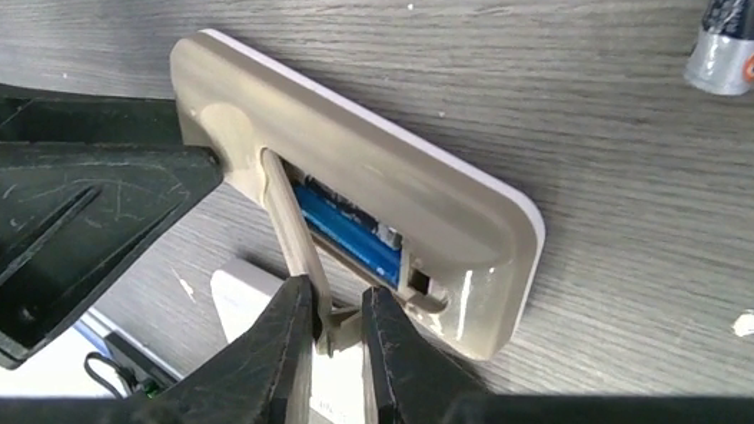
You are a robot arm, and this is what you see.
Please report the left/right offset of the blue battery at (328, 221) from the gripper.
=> left: 0.3 cm
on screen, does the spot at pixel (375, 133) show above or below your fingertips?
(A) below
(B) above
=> (B)
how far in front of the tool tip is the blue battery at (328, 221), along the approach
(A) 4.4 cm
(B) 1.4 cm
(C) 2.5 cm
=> (C)
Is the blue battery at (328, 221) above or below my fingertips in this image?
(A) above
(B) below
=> (A)
